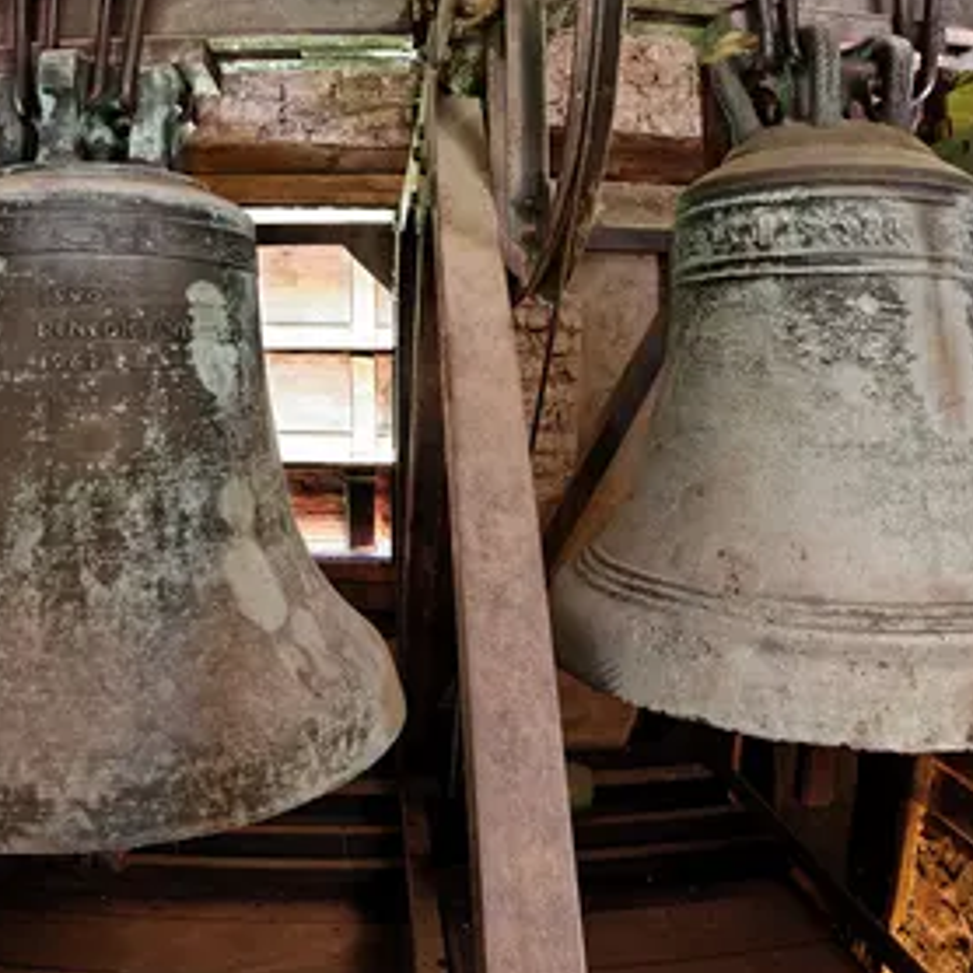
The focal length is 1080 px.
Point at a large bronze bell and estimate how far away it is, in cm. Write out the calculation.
Pixel: (82, 551)
Endpoints: (61, 852), (103, 166)
Apparent size = sqrt((103 - 61)^2 + (852 - 166)^2) = 687 px
Real size ≈ 97.7 cm
Depth = focal length * real size / apparent size = 1080 * 97.7 / 687 = 153.6 cm
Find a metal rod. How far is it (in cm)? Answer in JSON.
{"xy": [134, 29], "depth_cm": 183.1}
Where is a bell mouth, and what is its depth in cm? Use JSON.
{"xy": [855, 666], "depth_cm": 147.9}
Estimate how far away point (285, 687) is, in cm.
148.6
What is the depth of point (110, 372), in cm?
155.9
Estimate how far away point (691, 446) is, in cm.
176.3
